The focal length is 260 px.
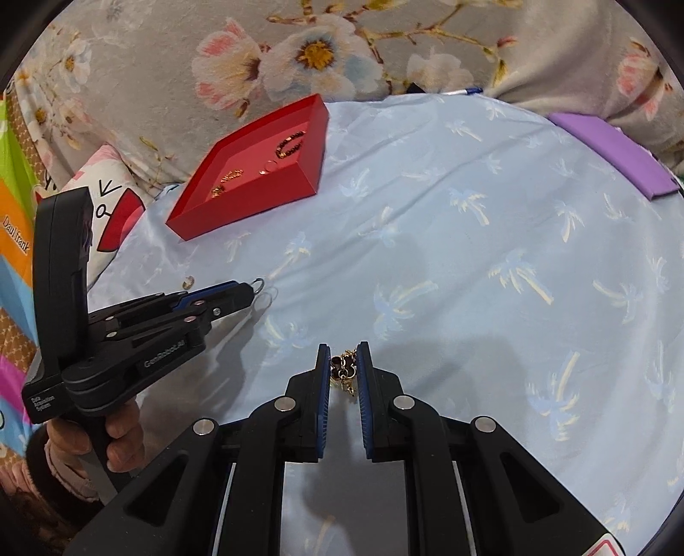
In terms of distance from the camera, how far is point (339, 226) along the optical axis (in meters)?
0.256

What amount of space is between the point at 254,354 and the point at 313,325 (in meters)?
0.053

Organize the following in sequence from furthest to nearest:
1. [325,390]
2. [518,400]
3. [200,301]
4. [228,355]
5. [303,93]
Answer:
[303,93], [228,355], [200,301], [518,400], [325,390]

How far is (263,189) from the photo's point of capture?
289 mm

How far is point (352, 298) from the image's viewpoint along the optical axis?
19.7 cm

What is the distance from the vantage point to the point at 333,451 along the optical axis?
0.132 meters

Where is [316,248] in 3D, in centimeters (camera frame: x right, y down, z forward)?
(-2.5, -3.6, 24.5)

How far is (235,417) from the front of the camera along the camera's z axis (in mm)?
163

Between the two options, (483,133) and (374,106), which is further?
(374,106)

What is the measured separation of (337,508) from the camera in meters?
0.109

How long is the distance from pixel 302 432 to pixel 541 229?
0.227 meters

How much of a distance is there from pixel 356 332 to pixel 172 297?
139 millimetres

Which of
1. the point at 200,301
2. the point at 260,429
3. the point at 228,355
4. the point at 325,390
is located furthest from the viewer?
the point at 228,355

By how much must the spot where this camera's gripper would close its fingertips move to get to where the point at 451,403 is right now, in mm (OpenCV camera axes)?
(59, 28, 0)

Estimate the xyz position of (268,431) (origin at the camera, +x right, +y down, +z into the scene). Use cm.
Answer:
(-2.0, 3.8, 6.1)

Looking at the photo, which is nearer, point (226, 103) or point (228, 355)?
point (228, 355)

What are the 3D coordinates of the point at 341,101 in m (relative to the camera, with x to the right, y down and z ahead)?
(-0.004, -0.370, 0.434)

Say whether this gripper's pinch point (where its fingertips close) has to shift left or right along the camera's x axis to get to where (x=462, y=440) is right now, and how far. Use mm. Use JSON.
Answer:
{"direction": "right", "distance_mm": 33}

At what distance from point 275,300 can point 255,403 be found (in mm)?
90

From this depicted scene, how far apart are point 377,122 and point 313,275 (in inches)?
10.90

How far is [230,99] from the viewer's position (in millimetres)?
418

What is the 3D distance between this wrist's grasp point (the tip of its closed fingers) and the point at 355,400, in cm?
3.7

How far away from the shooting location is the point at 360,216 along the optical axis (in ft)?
0.841

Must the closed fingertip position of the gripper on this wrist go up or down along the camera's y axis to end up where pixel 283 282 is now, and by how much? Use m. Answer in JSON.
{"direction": "up", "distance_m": 0.041}

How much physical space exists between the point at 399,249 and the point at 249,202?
20.4cm

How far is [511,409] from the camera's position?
0.115 m

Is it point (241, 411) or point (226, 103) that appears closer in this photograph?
point (241, 411)
